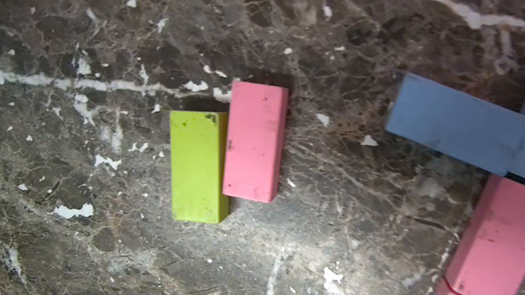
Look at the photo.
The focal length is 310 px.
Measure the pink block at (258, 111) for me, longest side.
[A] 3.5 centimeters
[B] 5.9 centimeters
[B]

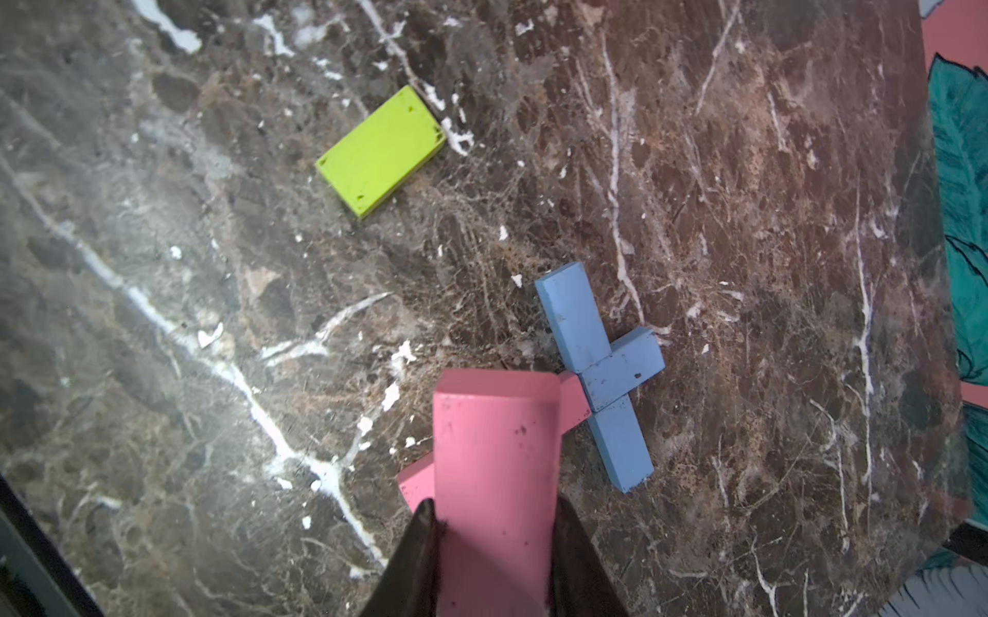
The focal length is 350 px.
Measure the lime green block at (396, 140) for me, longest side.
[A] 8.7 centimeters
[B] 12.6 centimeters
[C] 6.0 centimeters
[C]

